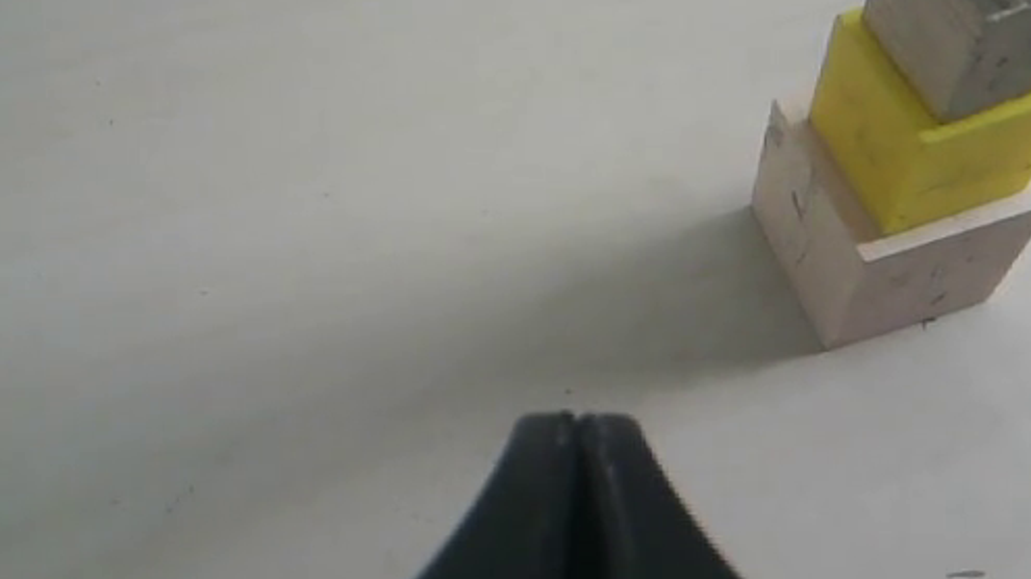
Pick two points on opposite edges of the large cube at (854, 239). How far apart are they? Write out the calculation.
Physical size ≈ 10.6 cm
Edges: (754, 212), (999, 280)
Size in the image = √((999 − 754)² + (280 − 212)²) = 254 px
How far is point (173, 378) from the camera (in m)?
0.44
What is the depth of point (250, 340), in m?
0.45
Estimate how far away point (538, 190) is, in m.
0.49
